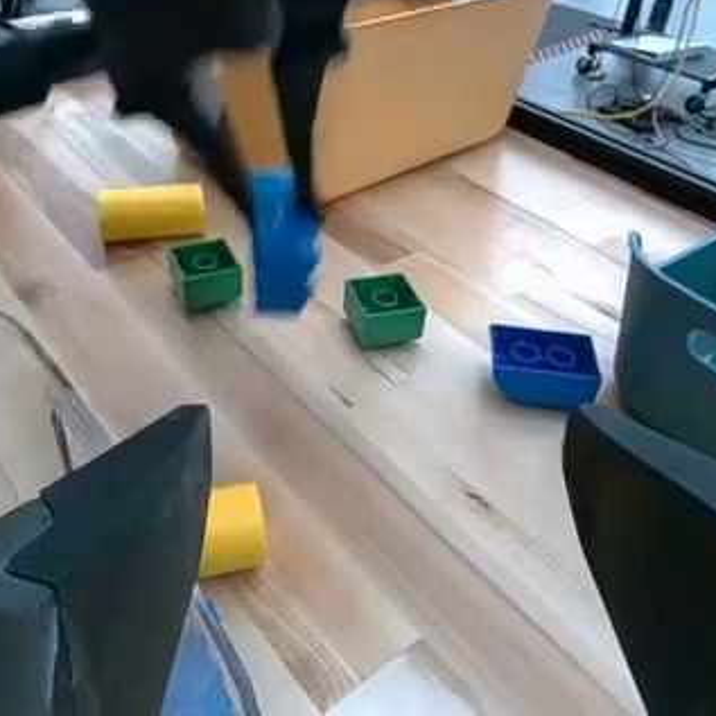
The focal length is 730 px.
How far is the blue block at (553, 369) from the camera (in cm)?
31.5
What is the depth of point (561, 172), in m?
0.52
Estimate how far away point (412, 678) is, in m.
0.23
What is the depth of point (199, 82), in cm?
24.4
